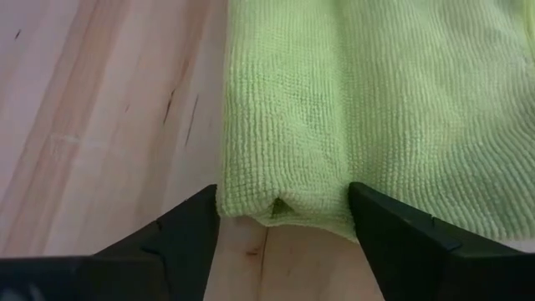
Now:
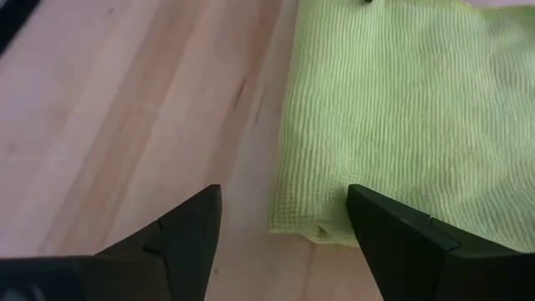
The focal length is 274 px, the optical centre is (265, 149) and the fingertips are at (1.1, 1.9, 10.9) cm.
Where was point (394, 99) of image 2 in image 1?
[339, 59]
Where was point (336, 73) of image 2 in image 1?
[277, 32]
